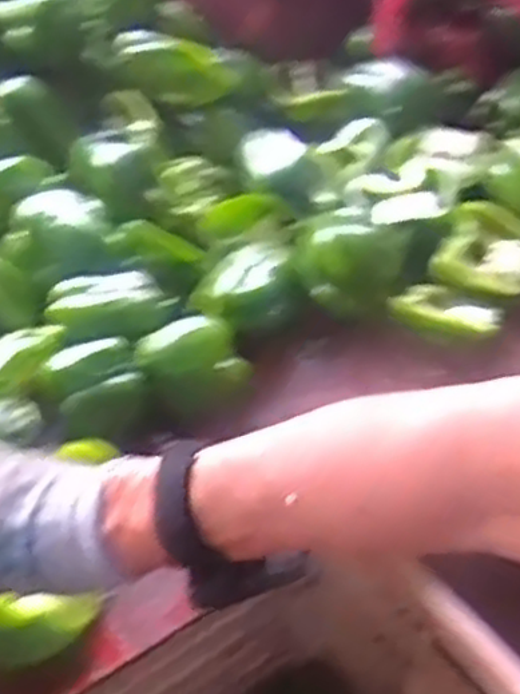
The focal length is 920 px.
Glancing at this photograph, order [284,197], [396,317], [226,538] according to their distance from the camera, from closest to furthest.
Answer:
[226,538] → [396,317] → [284,197]

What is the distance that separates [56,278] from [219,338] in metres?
0.181

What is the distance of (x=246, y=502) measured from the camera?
44.8 cm

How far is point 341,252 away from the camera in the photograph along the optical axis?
806 mm

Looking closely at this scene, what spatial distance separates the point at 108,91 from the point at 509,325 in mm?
485

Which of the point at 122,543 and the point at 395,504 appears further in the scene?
the point at 122,543

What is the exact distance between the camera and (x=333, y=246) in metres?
0.808

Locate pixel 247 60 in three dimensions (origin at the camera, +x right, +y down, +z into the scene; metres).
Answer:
(-0.012, -0.314, 1.051)

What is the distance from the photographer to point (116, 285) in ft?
2.672

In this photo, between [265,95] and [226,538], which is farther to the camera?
[265,95]

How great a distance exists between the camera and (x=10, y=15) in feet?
3.175

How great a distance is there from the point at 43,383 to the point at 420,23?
0.695 m

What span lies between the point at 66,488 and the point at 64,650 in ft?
0.556

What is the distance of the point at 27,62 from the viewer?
0.996m

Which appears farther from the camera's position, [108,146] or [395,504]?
[108,146]

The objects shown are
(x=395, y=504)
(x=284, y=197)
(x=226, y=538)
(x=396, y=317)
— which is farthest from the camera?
(x=284, y=197)

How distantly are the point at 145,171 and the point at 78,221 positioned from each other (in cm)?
8.3

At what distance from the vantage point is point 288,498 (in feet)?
1.426

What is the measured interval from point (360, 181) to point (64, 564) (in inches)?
22.24

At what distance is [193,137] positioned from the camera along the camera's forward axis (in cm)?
97.5

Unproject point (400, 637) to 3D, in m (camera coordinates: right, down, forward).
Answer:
(0.128, 0.265, 0.818)

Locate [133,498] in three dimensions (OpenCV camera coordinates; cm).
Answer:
(-6.8, 8.1, 49.1)

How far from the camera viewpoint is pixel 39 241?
2.732 ft
